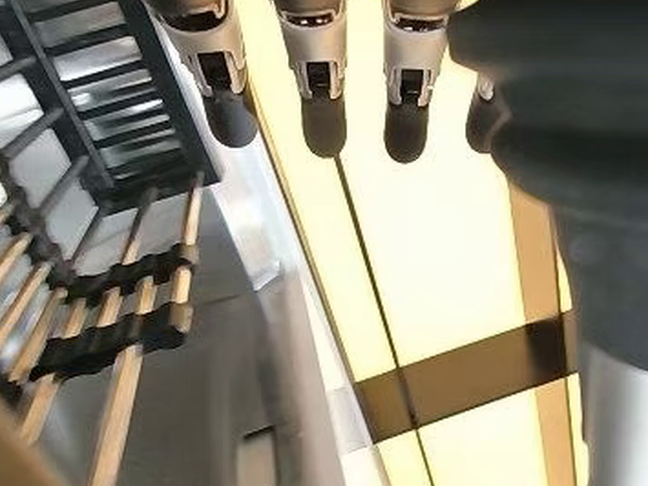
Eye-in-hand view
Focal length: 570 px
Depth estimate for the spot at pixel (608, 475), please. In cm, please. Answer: 7.6 cm.
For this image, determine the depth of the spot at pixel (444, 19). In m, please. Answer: 0.136 m.
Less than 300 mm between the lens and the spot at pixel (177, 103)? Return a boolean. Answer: False
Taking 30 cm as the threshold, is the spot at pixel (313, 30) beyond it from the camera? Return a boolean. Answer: False
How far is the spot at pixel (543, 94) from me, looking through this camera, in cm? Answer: 6.1 cm.
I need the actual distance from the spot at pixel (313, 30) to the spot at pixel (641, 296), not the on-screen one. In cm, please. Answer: 10.7 cm.
